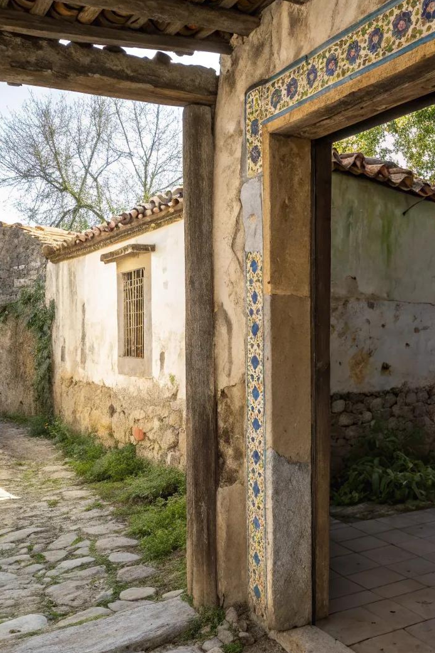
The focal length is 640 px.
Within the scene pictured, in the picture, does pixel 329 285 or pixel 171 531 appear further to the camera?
pixel 171 531

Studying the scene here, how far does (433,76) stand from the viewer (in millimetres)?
2370

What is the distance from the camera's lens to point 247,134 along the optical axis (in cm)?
341

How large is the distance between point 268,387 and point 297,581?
104 centimetres

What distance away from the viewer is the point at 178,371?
683cm

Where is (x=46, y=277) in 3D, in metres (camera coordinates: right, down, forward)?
(-3.04, -0.86, 11.67)

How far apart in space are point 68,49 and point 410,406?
519cm

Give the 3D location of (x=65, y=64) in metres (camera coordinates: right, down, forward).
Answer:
(-0.74, -1.29, 3.27)

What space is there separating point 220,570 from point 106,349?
5.57 meters

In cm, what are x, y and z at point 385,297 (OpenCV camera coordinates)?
(181, -32, 681)

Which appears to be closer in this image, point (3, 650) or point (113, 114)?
point (3, 650)

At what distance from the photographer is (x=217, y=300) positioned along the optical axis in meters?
3.69

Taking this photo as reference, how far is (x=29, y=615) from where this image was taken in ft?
12.7

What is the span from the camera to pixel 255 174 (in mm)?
3338

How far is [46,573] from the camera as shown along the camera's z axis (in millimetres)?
4596

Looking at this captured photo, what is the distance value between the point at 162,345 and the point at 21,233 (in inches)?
256

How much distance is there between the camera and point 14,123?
1977 centimetres

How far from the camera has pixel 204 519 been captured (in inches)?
143

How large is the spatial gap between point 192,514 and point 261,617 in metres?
0.69

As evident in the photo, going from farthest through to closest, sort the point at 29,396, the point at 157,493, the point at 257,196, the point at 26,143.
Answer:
the point at 26,143
the point at 29,396
the point at 157,493
the point at 257,196

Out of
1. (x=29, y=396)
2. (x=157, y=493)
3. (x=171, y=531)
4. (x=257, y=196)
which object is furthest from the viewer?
(x=29, y=396)

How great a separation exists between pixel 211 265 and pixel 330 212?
757mm

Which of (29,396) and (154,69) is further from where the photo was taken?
(29,396)
